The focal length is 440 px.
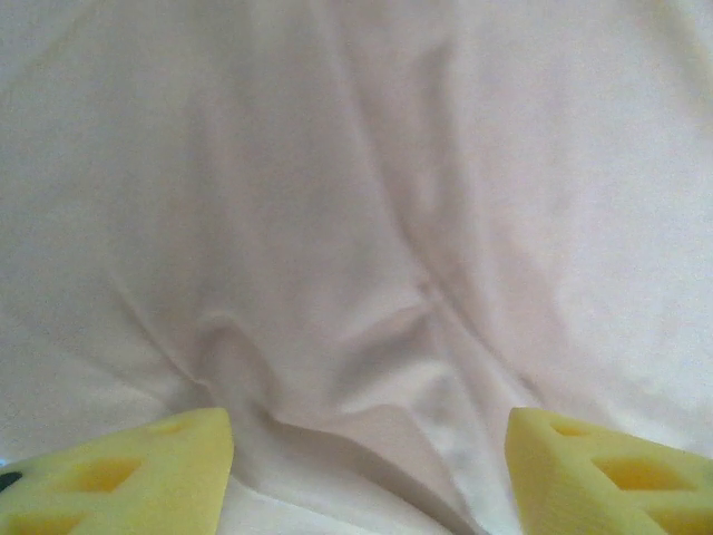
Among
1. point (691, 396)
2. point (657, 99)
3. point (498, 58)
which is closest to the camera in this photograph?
point (498, 58)

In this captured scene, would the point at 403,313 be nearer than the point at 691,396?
Yes

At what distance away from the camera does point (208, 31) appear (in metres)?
0.106

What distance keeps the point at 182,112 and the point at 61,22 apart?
3.0cm

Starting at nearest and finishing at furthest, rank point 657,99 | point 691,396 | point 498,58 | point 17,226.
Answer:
1. point 17,226
2. point 498,58
3. point 657,99
4. point 691,396

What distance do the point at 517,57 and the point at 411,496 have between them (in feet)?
0.496

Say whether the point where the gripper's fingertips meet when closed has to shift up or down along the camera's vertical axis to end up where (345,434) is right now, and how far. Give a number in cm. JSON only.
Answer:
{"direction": "down", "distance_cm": 1.8}

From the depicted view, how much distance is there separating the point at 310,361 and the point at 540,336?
87 mm

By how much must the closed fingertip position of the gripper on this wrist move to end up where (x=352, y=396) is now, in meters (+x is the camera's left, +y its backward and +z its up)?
(0.004, -0.045, -0.005)

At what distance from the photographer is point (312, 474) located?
0.138 metres

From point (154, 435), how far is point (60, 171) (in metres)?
0.067

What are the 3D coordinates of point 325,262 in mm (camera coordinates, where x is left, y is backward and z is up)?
(10, -127, 2)

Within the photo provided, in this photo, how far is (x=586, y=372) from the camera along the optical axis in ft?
0.564

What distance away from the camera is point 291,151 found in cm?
11.8

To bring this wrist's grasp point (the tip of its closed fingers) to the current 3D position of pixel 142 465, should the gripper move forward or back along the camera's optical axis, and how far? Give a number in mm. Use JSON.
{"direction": "back", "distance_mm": 25}

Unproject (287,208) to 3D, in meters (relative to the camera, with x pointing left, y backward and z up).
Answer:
(0.020, -0.121, 0.016)

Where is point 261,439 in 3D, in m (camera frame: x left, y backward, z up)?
(0.030, -0.130, -0.051)

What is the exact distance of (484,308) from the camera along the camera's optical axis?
0.490ft

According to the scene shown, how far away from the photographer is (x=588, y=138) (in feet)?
0.499

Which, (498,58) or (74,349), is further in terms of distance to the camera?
(498,58)

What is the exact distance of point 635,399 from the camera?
0.185 m

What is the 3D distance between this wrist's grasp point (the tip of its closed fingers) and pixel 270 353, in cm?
4.5

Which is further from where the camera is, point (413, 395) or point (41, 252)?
point (413, 395)

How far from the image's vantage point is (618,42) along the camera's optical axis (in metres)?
0.149

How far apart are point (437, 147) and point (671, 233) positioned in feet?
0.370

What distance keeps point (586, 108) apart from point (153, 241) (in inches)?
5.68

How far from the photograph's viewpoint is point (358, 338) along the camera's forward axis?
135 millimetres
